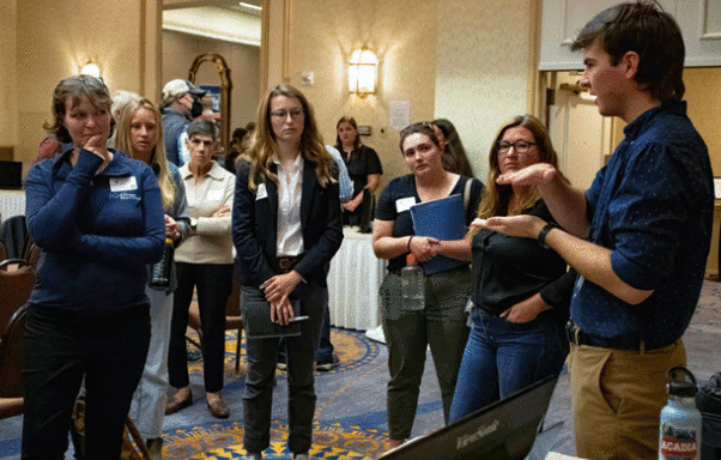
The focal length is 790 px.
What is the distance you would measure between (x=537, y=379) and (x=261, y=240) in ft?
3.78

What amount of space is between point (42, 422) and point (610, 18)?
6.18ft

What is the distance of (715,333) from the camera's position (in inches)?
250

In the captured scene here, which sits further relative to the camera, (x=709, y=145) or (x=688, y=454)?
(x=709, y=145)

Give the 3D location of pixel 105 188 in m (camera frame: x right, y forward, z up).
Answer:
(-0.78, 2.41, 0.13)

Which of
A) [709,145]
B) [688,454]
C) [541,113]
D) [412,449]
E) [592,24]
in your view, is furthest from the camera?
[709,145]

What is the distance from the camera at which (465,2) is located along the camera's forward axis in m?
6.44

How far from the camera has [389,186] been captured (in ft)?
10.8

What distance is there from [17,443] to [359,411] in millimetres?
1651

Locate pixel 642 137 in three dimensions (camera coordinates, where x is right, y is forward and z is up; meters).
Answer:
(0.56, 1.56, 0.18)

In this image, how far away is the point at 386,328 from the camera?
10.2ft

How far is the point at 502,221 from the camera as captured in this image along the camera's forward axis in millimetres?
1683

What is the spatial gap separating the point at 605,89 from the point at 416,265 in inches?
61.2

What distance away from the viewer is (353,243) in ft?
18.8

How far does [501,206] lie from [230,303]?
7.26 feet

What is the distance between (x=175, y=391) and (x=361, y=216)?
107 inches

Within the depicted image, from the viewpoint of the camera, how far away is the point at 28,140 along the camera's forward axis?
11.0 meters

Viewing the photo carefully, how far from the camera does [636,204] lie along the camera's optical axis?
151 centimetres

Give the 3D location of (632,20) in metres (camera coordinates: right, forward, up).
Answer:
(0.53, 1.53, 0.41)

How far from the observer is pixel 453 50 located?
6.53m

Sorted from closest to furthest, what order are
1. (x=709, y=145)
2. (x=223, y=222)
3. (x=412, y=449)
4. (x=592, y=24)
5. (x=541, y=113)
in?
(x=412, y=449) < (x=592, y=24) < (x=223, y=222) < (x=541, y=113) < (x=709, y=145)

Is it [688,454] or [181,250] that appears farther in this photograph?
[181,250]
